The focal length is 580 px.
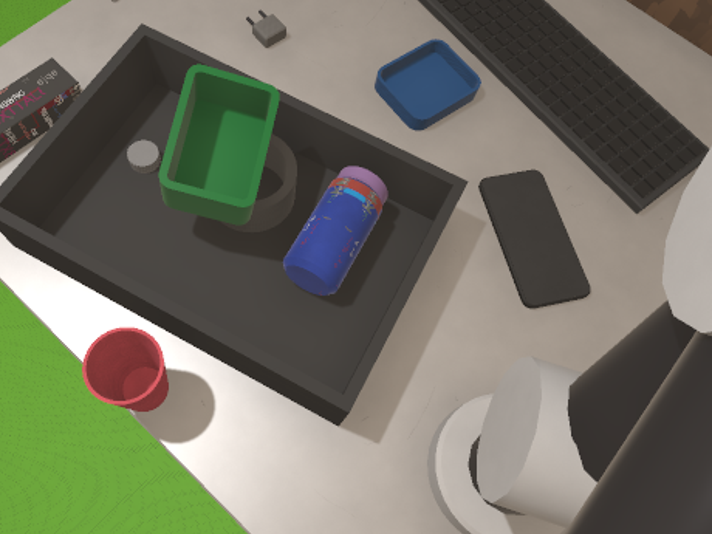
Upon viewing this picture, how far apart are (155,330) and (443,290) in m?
0.299

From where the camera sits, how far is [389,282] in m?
0.608

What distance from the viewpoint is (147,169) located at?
61.5cm

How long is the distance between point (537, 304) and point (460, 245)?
10.1 centimetres

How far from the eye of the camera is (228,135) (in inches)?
22.60

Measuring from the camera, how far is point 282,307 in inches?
22.81

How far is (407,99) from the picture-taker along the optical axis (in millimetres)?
710

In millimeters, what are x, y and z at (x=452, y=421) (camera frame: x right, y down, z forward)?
(88, 141, 525)

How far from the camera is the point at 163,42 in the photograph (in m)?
0.604

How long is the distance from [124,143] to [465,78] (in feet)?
1.346

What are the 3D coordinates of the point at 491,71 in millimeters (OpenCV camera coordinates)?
(164, -238, 746)

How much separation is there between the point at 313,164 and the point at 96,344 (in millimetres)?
315

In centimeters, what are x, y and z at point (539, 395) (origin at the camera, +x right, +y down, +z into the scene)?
(11.4, 8.1, 36.7)

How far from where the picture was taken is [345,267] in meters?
0.561

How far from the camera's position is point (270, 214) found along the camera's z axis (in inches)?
23.05

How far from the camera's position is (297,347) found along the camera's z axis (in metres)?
0.565
